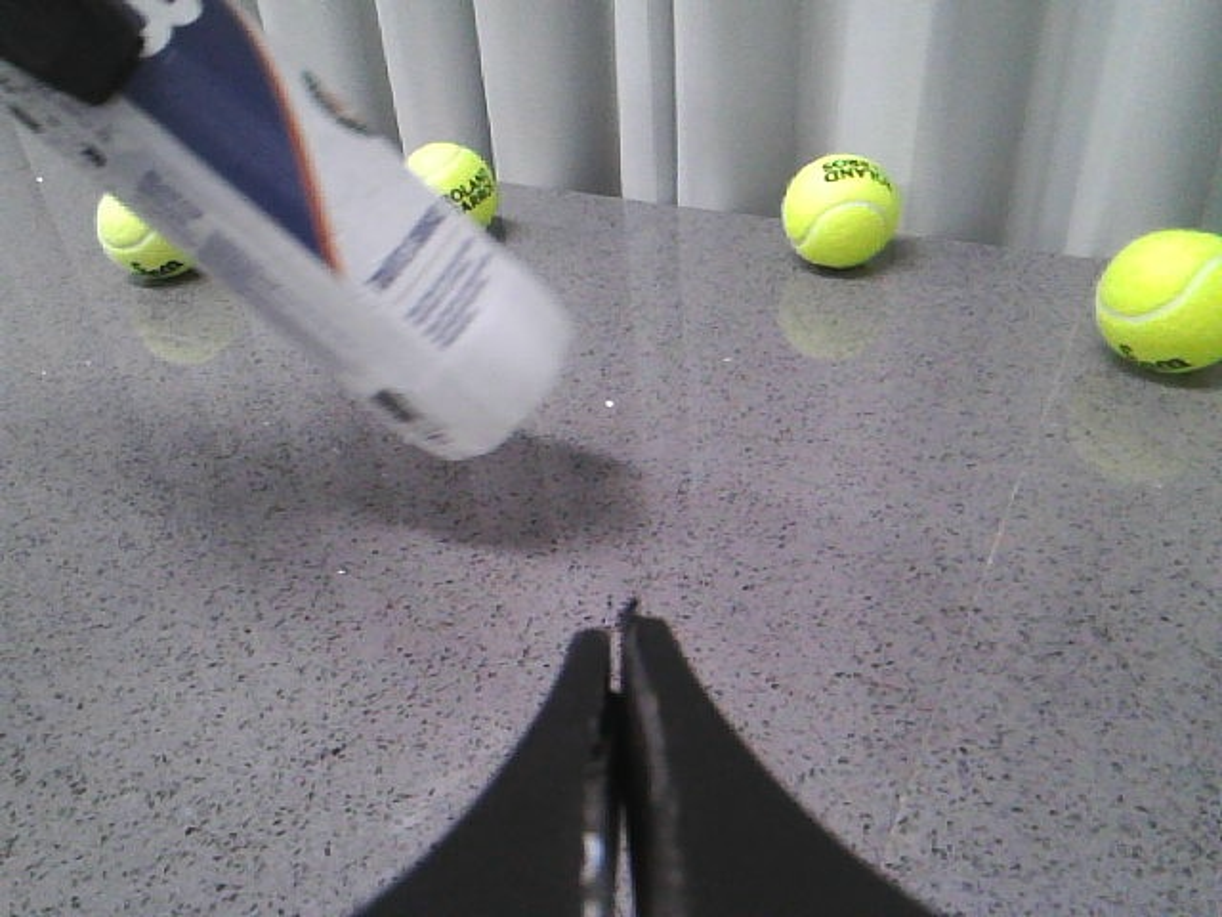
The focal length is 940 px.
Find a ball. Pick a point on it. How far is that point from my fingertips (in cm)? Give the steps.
Where the fingertips would meet: pixel (629, 694), depth ~ 11.7 cm
Ball: pixel (842, 201), depth ~ 55.0 cm
Ahead = object depth - fingertip depth = 55.0 - 11.7 = 43.3 cm
Right of the fingertips ~ 13.6 cm
Down from the fingertips ~ -16.9 cm
Straight-line distance = sqrt(ahead**2 + right**2 + down**2) = sqrt(43.3**2 + 13.6**2 + (-16.9)**2) = 48.4 cm
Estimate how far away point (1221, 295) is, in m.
0.426
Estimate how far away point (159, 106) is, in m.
0.271
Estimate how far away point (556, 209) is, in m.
0.709
